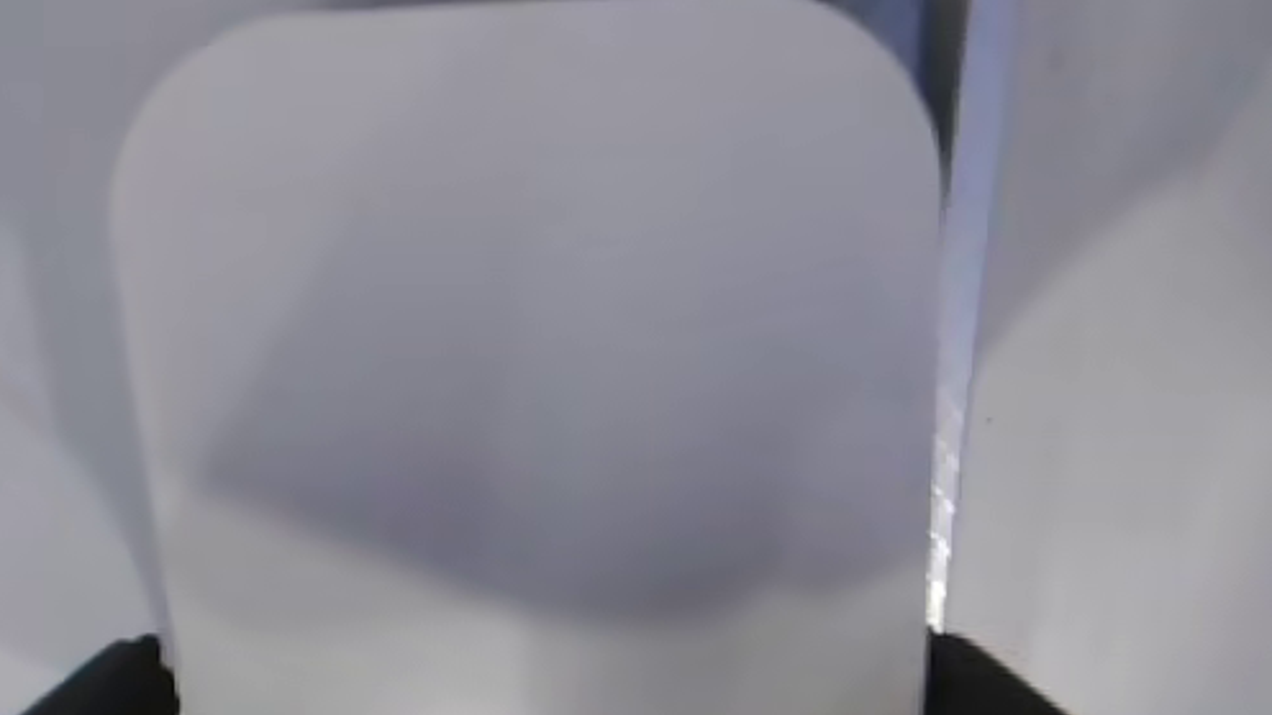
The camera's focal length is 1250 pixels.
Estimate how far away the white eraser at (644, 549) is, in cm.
9.8
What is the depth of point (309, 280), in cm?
9.2
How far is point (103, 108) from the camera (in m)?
0.115
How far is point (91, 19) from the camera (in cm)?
11.2
